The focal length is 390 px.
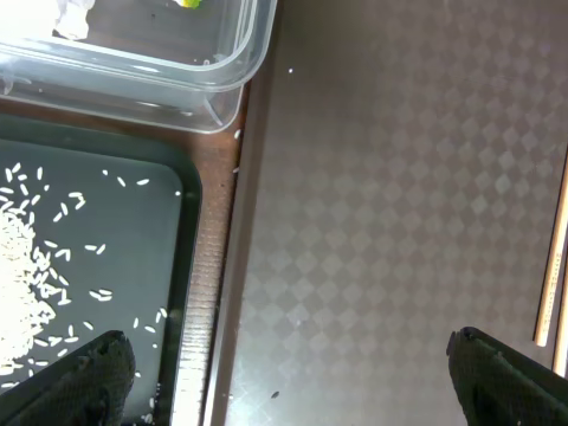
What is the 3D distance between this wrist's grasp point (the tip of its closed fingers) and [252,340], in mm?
160

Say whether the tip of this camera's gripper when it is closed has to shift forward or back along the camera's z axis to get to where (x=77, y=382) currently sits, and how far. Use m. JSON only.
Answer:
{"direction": "back", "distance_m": 0.017}

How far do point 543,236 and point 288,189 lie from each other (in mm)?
209

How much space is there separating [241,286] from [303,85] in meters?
0.133

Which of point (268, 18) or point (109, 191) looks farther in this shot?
point (109, 191)

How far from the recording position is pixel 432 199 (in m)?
0.271

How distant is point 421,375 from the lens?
278 millimetres

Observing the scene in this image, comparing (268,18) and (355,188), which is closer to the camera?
(268,18)

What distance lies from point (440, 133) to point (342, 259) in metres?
0.113

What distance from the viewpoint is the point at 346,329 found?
0.858 feet

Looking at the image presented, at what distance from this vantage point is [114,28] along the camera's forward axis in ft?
0.705

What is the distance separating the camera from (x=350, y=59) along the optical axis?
0.250m

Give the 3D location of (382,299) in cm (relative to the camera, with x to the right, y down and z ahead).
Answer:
(6.9, 6.1, 26.7)

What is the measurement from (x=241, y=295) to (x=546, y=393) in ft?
0.644

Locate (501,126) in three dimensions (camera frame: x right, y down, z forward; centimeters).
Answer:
(16.1, -6.4, 28.0)

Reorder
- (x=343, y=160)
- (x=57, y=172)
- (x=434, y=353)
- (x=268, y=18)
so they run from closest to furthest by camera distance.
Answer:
1. (x=268, y=18)
2. (x=57, y=172)
3. (x=343, y=160)
4. (x=434, y=353)

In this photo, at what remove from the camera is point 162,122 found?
0.733 feet

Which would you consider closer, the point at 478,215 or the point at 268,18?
the point at 268,18

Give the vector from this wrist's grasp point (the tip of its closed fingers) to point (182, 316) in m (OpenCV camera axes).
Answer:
(-0.061, 0.029, 0.138)

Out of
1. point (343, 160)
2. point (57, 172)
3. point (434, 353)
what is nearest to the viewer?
point (57, 172)

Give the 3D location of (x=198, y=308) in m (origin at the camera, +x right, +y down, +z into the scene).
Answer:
(-0.053, 0.059, 0.237)

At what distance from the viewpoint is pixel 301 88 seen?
0.243m

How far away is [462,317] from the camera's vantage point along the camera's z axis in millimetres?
283

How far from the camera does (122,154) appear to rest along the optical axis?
0.221m

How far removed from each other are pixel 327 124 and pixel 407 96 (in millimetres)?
62

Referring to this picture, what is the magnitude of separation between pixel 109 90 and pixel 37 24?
0.044 metres

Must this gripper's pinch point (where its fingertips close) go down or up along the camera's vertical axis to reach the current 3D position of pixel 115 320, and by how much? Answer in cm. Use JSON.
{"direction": "down", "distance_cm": 2.9}
